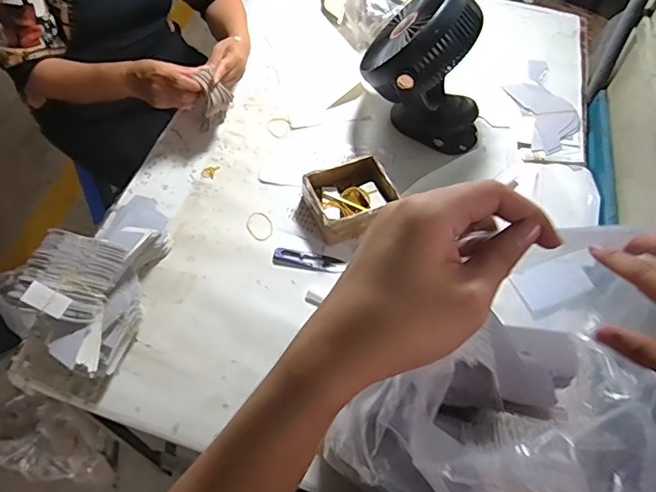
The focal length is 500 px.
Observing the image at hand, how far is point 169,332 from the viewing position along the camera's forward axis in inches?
27.59

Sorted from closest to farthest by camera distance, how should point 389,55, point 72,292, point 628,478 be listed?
point 628,478 → point 72,292 → point 389,55

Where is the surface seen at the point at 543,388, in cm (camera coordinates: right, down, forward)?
(18.7, 12.0, 46.2)

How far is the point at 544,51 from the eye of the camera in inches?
40.85

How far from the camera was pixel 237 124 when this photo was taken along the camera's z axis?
883 mm

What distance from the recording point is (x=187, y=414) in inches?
25.64

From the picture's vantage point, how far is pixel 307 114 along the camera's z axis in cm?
101.5

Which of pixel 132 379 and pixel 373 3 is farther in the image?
pixel 373 3

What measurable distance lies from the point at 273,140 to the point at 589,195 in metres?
0.532

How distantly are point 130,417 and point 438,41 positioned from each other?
0.640 metres

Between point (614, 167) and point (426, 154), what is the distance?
29.5 cm

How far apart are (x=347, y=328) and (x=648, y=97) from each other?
0.712m

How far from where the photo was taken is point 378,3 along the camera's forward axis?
0.845 m

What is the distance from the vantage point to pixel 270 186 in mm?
823

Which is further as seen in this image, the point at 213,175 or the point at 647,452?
the point at 213,175

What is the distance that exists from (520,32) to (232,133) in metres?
0.656

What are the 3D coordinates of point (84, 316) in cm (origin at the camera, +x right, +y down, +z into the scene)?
(-26.6, 7.4, 56.0)

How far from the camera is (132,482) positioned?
1421 mm

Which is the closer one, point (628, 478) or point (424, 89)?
point (628, 478)

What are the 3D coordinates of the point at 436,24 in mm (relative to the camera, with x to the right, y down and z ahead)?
(151, -311, 673)

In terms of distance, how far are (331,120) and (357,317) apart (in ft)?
2.369

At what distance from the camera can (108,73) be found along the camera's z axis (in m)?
0.779

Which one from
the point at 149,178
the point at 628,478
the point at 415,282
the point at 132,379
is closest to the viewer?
the point at 415,282
